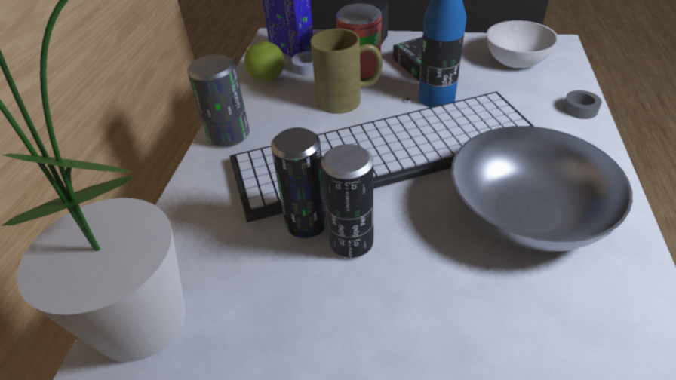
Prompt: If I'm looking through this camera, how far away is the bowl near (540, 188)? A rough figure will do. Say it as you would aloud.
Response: sixty-three centimetres

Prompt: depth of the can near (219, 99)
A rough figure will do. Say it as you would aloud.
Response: sixty-seven centimetres

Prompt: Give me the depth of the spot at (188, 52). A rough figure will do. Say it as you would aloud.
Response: one hundred eight centimetres

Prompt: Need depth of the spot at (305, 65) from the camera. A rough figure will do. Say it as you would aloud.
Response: eighty-six centimetres

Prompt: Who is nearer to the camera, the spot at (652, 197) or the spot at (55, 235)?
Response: the spot at (55, 235)

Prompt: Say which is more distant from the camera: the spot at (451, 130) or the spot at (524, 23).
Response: the spot at (524, 23)

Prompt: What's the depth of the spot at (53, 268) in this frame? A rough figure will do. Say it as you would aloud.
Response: forty-three centimetres

